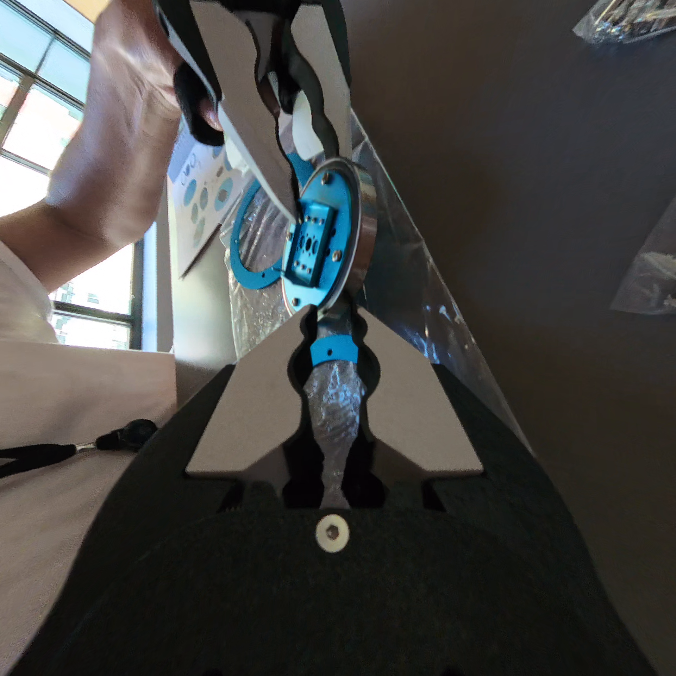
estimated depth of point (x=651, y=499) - 82 mm.
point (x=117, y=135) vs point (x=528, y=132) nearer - Point (x=528, y=132).
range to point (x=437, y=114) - 156 mm.
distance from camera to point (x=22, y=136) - 2135 mm.
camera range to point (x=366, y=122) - 193 mm.
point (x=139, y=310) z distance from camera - 1999 mm.
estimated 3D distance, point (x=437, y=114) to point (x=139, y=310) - 2348 mm.
